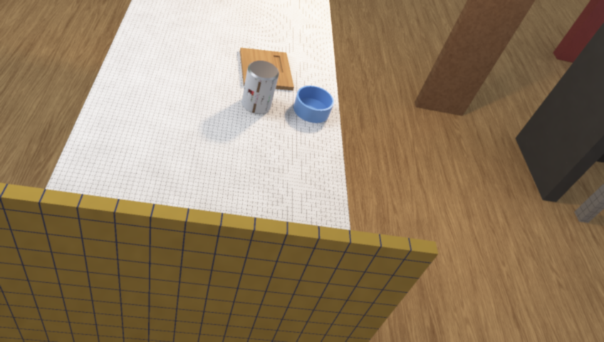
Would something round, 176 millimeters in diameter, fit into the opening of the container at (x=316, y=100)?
Nope
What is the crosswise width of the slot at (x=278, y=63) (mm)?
Approximately 19 millimeters
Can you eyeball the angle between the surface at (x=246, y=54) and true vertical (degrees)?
Approximately 90°
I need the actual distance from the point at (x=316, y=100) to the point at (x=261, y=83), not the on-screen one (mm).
Approximately 205 millimeters
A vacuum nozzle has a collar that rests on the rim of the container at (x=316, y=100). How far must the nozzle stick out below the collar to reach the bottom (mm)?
Approximately 38 millimeters
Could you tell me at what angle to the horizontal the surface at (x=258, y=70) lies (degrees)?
Approximately 0°
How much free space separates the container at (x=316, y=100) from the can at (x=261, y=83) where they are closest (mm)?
Approximately 58 millimeters
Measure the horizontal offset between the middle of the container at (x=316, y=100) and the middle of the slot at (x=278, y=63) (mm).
Approximately 182 millimeters
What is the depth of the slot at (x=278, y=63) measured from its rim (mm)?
Approximately 4 millimeters
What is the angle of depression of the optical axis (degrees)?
Approximately 46°
